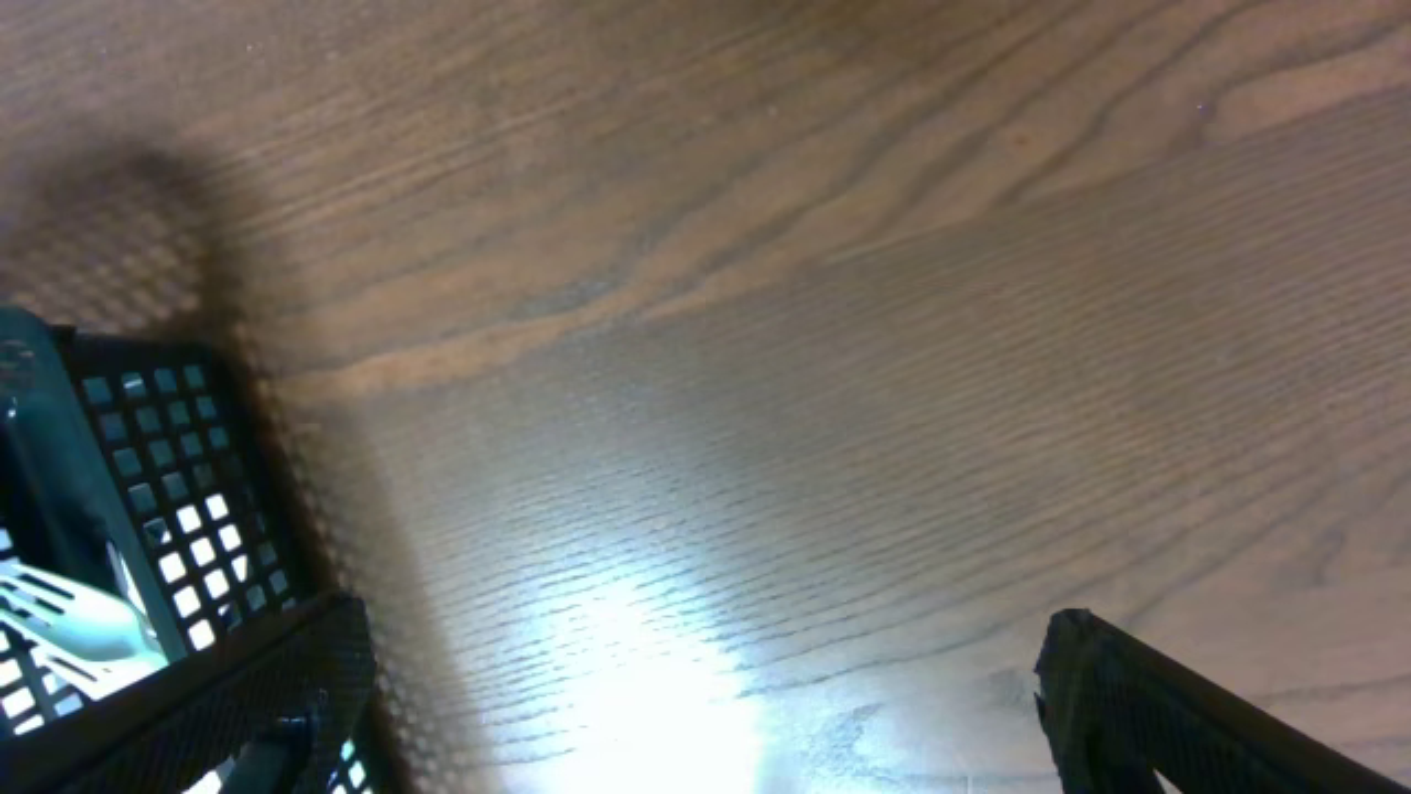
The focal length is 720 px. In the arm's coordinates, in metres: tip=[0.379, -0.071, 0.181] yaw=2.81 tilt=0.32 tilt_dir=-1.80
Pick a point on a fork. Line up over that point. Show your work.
Fork: pixel (95, 638)
Going straight down, the gripper lands at: (718, 430)
Gap right in the picture ≈ -0.246 m
Gap up in the picture ≈ -0.084 m
Picture right, in the arm's axes = (cos(yaw), sin(yaw)) = (cos(2.81), sin(2.81)) = (-0.946, 0.326)
Picture up, in the arm's axes = (-sin(yaw), cos(yaw)) = (-0.326, -0.946)
Move = gap right * picture right + gap up * picture up = -0.246 * (-0.946, 0.326) + (-0.084) * (-0.326, -0.946) = (0.260, -0.001) m
Target = tip + move = (0.379, -0.071) + (0.260, -0.001) = (0.639, -0.072) m
Distance to move = sqrt(0.260^2 + (-0.001)^2) = 0.260 m
Already lined up (within 0.02 m)? 0.260 >= 0.02, so no
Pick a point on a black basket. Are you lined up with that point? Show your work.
Black basket: pixel (212, 552)
Going straight down, the gripper lands at: (718, 430)
Gap right in the picture ≈ -0.175 m
Gap up in the picture ≈ -0.038 m
Picture right, in the arm's axes = (cos(yaw), sin(yaw)) = (cos(2.81), sin(2.81)) = (-0.946, 0.326)
Picture up, in the arm's axes = (-sin(yaw), cos(yaw)) = (-0.326, -0.946)
Move = gap right * picture right + gap up * picture up = -0.175 * (-0.946, 0.326) + (-0.038) * (-0.326, -0.946) = (0.178, -0.021) m
Target = tip + move = (0.379, -0.071) + (0.178, -0.021) = (0.557, -0.092) m
Distance to move = sqrt(0.178^2 + (-0.021)^2) = 0.179 m
Lined up (within 0.02 m)? 0.179 >= 0.02, so no
